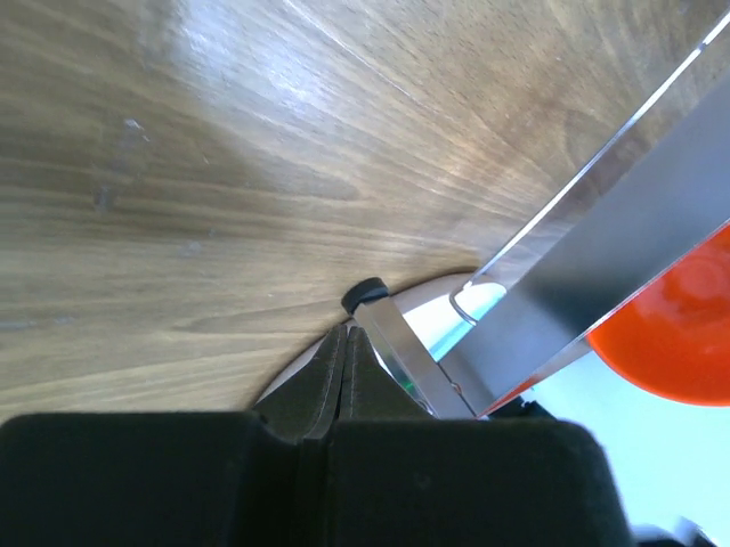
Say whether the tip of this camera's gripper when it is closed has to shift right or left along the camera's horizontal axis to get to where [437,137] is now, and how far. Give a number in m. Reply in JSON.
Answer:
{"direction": "right", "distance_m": 0.031}

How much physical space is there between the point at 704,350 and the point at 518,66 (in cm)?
19.2

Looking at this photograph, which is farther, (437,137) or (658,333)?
(658,333)

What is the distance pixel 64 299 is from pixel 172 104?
0.066 metres

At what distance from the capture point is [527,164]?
209 mm

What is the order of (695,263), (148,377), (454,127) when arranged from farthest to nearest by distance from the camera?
1. (695,263)
2. (148,377)
3. (454,127)

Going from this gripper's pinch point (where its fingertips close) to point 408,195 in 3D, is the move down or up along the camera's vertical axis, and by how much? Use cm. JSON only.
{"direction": "up", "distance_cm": 5.2}

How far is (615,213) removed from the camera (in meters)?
0.145

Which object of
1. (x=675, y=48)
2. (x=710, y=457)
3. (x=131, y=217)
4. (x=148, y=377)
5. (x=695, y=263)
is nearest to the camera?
(x=131, y=217)

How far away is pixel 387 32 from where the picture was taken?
0.111m

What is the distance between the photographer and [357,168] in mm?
146

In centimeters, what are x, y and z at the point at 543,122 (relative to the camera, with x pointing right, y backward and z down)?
(7.4, -18.7, -6.6)

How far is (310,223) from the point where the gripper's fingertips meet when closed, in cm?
4.1

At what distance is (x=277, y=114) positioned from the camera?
11.3cm

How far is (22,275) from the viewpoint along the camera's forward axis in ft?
0.359

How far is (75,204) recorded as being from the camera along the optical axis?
0.336 ft

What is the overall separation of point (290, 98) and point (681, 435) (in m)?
0.953

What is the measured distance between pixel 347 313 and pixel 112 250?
0.431 feet

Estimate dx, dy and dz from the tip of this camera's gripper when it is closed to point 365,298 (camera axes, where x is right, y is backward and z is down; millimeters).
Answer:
(5, -65, -10)

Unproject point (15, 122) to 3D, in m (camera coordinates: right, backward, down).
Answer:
(-0.066, -0.083, -0.029)

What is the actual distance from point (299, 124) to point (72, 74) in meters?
0.052

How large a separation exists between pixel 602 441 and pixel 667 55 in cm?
86.1

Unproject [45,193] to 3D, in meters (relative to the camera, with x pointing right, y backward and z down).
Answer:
(-0.070, -0.096, -0.019)

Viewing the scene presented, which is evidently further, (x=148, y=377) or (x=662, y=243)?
(x=148, y=377)

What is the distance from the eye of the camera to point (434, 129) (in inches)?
5.93

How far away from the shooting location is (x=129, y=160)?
10.1 centimetres
